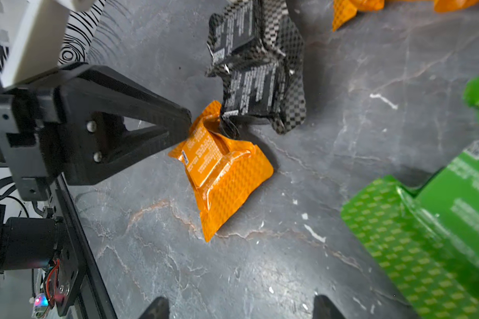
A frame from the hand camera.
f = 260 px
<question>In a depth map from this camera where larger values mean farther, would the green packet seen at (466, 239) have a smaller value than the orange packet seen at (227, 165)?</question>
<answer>Yes.</answer>
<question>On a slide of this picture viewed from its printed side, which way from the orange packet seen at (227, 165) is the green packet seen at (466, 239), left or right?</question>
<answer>Right.</answer>
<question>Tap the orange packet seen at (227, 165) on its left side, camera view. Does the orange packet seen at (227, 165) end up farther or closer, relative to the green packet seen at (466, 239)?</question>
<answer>Closer.</answer>
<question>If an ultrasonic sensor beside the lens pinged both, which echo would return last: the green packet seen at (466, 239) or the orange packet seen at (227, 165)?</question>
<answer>The orange packet.</answer>
